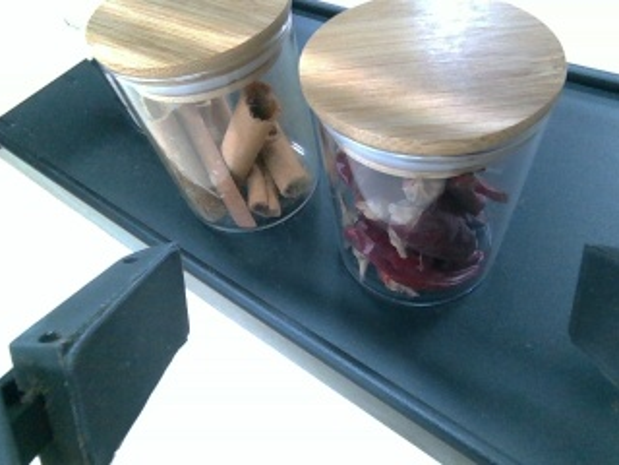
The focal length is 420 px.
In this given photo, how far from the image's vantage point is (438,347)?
5.86 inches

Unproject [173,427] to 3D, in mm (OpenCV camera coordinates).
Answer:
(-50, 72, 160)

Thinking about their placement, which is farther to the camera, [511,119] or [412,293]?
[412,293]

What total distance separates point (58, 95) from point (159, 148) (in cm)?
16.3

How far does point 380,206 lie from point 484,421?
0.259 ft

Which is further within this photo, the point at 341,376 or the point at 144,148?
the point at 144,148

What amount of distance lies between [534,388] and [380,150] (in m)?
0.100

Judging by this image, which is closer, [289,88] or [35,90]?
[289,88]

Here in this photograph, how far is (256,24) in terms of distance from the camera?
0.418 feet

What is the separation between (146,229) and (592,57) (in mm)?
265

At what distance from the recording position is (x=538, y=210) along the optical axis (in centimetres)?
17.4

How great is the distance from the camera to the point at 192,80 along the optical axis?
0.127m

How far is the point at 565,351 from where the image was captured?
0.140 m

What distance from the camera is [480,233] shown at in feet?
0.423

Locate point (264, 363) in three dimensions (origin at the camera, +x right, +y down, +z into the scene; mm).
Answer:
(-18, 52, 168)

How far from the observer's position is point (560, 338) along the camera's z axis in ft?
0.470

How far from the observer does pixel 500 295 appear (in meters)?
0.156
